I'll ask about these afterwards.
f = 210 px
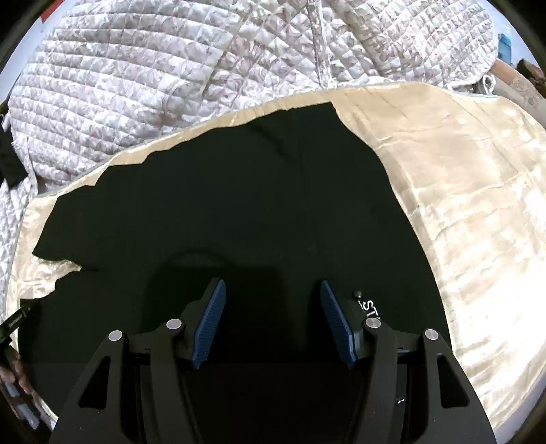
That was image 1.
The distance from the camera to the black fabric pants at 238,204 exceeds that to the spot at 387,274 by 5.2 centimetres.
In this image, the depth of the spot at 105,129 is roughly 28.3 centimetres.
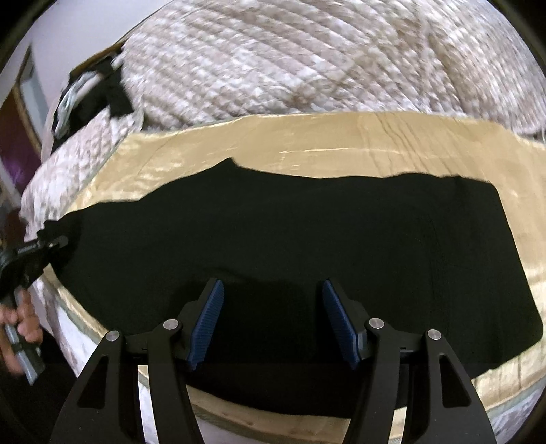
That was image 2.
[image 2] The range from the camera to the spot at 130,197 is 30.9 centimetres.
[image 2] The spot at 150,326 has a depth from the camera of 11.8 centimetres.
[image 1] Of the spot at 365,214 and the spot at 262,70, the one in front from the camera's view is the spot at 365,214.
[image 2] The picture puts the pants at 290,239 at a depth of 14.7 centimetres.
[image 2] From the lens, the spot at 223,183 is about 21.7 centimetres away.
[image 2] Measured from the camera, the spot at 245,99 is 41.3 centimetres away.
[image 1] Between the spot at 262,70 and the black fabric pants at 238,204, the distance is 28.7 centimetres.
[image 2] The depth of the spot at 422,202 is 14.0 centimetres.
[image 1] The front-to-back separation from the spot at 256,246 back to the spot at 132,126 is 15.2 centimetres.
